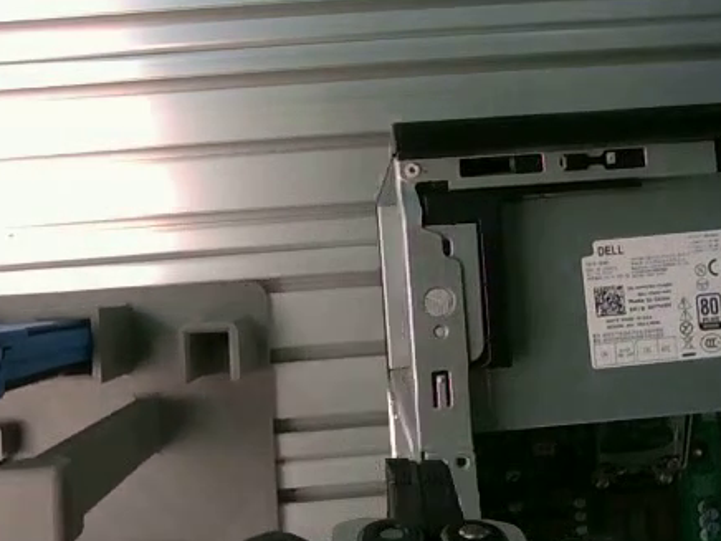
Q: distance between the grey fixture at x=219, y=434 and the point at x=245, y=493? Around 36 mm, point to point.
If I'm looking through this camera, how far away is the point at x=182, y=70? Around 375 mm.
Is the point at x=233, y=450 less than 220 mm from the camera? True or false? False.
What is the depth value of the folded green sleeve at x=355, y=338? I'd need a view that shows the folded green sleeve, and this one doesn't.
